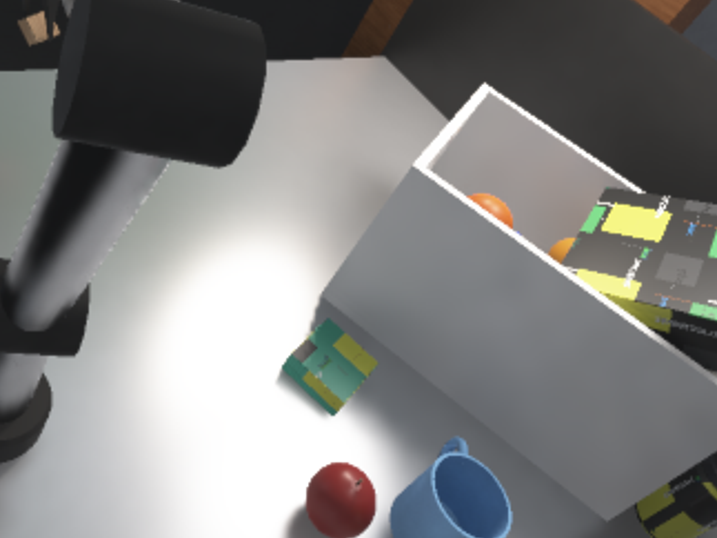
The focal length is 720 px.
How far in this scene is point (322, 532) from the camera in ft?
2.21

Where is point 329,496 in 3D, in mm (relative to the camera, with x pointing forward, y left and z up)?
(661, 28, -194)

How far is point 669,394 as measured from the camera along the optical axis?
0.78 metres

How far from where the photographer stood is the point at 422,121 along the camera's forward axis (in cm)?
132.7

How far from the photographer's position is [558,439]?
33.82 inches

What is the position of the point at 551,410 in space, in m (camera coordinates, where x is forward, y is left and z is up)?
(0.843, -0.204, -0.147)

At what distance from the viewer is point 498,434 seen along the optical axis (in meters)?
0.89

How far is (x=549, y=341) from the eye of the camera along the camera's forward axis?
801 mm

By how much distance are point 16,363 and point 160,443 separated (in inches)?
7.49

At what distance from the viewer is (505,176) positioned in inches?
40.93

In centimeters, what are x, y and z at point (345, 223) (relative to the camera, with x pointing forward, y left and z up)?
(101.2, 2.0, 6.5)

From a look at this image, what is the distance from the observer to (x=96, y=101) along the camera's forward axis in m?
0.25

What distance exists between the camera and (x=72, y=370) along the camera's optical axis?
26.07 inches
